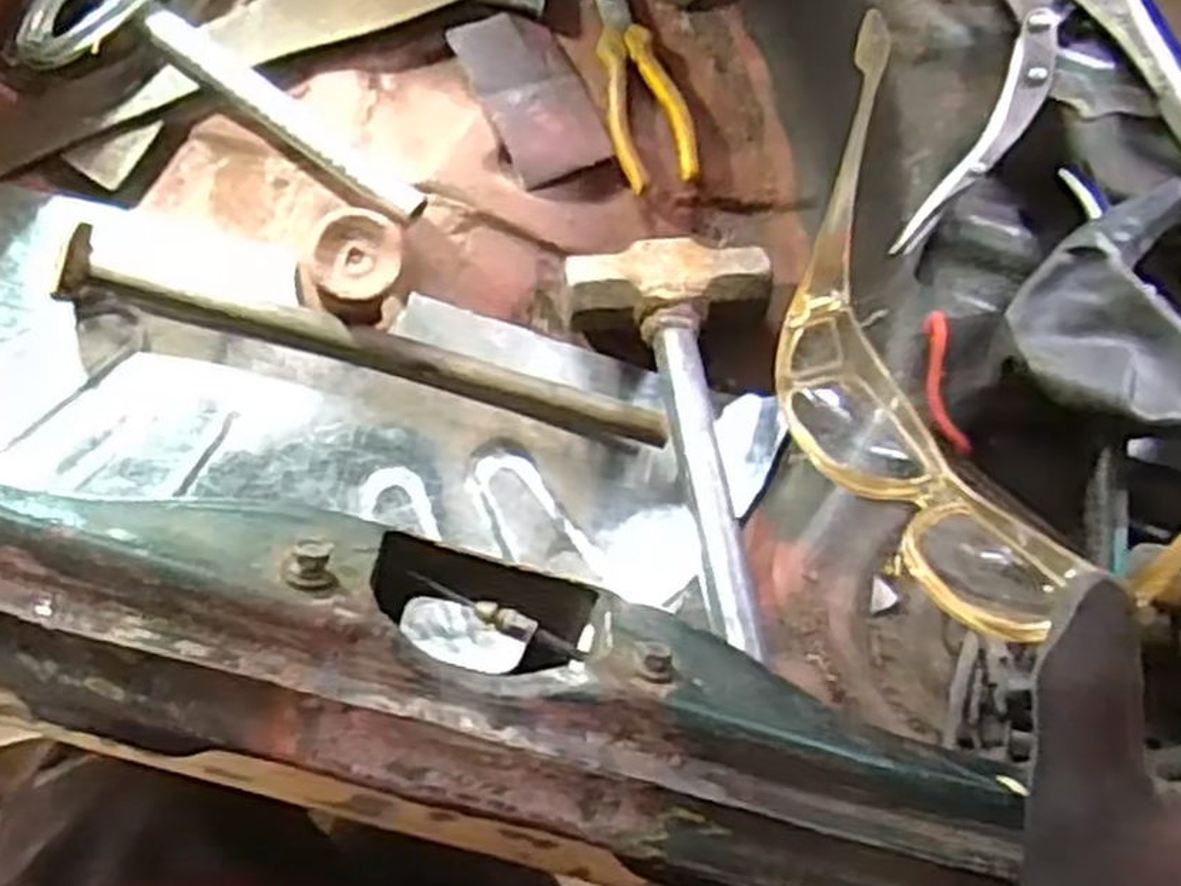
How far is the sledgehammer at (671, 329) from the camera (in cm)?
61.2
